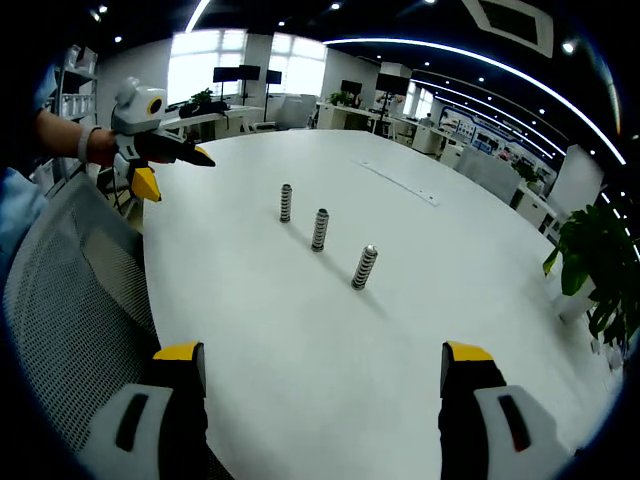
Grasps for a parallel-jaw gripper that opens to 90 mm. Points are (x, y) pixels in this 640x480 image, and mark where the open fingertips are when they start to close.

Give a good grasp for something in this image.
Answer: [[345, 253], [384, 284]]

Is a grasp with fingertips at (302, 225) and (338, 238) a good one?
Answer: Yes

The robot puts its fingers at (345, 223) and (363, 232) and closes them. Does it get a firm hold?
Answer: No

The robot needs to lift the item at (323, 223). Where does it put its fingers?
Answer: [[309, 230], [330, 233]]

